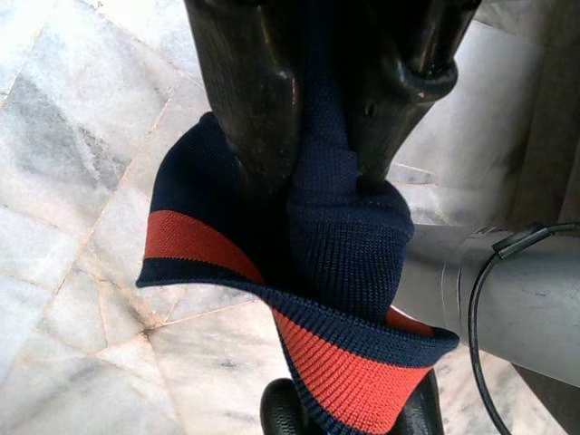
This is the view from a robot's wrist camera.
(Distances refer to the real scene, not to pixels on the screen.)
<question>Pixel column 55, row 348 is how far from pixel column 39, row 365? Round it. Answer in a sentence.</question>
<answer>distance from pixel column 39, row 365 to pixel column 55, row 348 is roughly 6 centimeters</answer>
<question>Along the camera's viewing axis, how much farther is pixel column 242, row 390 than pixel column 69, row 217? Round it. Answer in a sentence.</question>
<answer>Depth-wise, pixel column 242, row 390 exceeds pixel column 69, row 217 by 18 centimeters.</answer>
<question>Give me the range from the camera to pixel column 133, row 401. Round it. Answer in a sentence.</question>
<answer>From the lens, pixel column 133, row 401 is about 90 centimeters away.</answer>
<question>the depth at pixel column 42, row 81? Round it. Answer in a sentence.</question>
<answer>The estimated depth of pixel column 42, row 81 from the camera is 68 centimeters.</answer>
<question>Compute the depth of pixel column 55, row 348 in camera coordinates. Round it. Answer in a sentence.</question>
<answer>The distance from the camera to pixel column 55, row 348 comes out to 84 centimeters.</answer>
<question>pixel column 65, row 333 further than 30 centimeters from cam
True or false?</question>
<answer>true</answer>
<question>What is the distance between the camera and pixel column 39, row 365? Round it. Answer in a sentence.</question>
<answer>From the lens, pixel column 39, row 365 is about 84 centimeters away.</answer>
